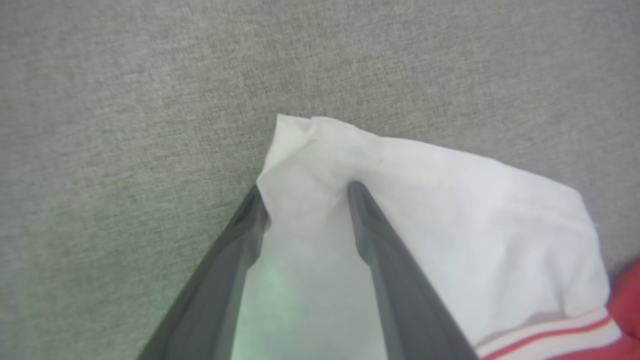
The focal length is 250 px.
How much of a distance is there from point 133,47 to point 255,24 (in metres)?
0.046

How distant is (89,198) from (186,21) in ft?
0.250

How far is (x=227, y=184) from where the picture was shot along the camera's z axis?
0.320 feet

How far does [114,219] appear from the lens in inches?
3.62

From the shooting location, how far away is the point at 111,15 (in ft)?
0.276

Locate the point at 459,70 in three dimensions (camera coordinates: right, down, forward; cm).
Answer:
(6.2, -4.5, 10.6)

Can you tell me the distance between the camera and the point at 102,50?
0.281ft

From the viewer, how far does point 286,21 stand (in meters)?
0.094

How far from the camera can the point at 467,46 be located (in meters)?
0.105

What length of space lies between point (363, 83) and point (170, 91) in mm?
75

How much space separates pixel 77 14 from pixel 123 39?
0.018 m

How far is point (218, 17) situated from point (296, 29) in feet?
0.097

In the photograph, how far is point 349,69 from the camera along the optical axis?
10.0cm

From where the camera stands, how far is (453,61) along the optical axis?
105mm

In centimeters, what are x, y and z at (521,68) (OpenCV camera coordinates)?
(9.3, -4.8, 10.9)

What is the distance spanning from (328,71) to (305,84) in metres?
0.011

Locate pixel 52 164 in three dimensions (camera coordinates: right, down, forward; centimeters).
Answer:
(-10.1, -0.3, 8.7)

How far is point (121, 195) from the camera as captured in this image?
0.303ft
